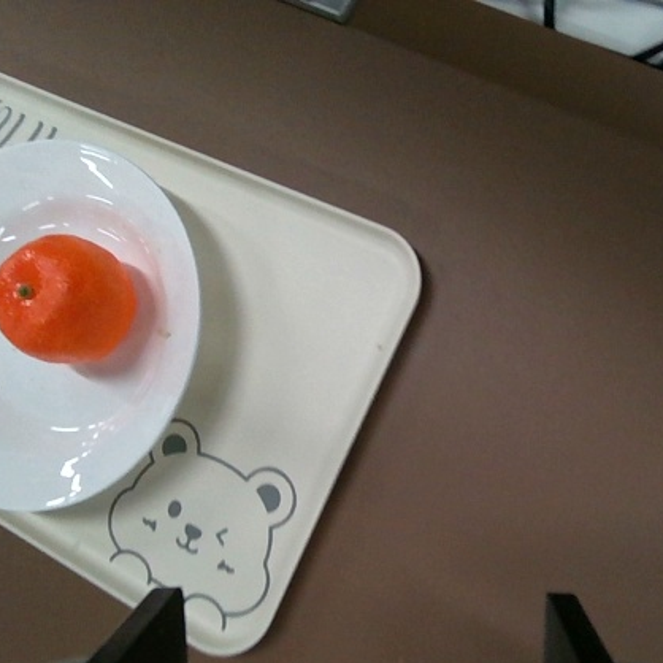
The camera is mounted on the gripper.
Tell me the sideways distance I'd have to cover to line up with the plate at [16, 432]. (Unit: metres) A rough figure will do. Use signs: + is right.
-0.24
How far does the tray at [308, 284] sit to either side of the jaws? (Unit: metres) A rough figure will do. Use signs: + is right.
-0.05
What would it take, sideways and vertically, for the arm to point at the orange at [62, 292]? (Unit: metres) A rough figure will do. Positive means right and up.
(-0.18, +0.09)
How far does the hand have to reach forward to get level with the plate at [16, 432]? (Unit: metres) A rough figure will do.
0.23
How far forward, along the gripper's axis, is the tray at [308, 284] from the tips of the jaws? (Unit: metres) A rough figure will do.
0.22
The tray at [308, 284] relative to the end effector axis, up/down, as seen from the wrist camera? (Unit: metres) A rough figure will do. Count up as positive.
+0.09
